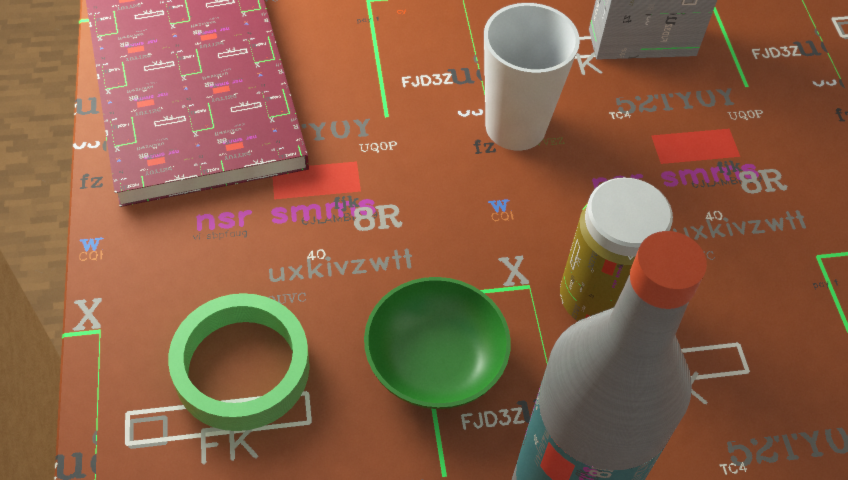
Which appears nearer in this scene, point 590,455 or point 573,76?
point 590,455

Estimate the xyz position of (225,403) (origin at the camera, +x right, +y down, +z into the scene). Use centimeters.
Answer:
(-13.5, 11.1, 70.1)

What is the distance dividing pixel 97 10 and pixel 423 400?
0.464 meters

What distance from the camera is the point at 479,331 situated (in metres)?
0.756

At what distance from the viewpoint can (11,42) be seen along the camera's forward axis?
7.132 feet

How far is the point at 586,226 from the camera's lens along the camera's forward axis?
0.701 m

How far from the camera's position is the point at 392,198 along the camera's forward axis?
83.1 centimetres

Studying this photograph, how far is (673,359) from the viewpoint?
1.653 ft

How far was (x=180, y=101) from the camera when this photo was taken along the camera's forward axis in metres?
0.852

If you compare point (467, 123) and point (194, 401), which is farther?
point (467, 123)

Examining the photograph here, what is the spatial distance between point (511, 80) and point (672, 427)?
34.0cm

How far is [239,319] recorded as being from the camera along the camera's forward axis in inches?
29.88

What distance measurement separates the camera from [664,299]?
0.447 meters

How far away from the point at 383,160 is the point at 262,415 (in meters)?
0.249

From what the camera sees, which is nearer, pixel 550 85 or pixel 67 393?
pixel 67 393

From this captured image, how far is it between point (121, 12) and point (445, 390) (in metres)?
0.451

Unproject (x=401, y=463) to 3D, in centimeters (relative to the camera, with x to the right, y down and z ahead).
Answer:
(-1.5, 15.3, 70.7)
